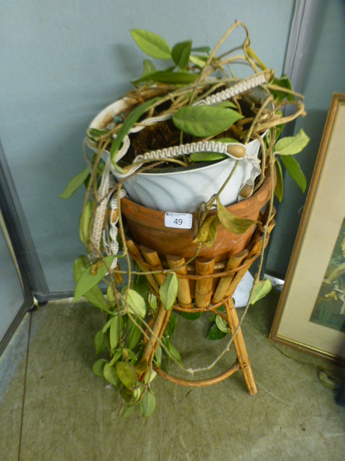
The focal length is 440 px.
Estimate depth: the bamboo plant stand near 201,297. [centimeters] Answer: 85.5 cm
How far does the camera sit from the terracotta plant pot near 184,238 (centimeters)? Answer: 76.4 cm
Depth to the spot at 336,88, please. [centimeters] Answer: 97.1 cm
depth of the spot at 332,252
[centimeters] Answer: 103.8 cm
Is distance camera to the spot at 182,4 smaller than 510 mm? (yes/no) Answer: No
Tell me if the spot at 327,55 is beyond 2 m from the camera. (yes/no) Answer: No
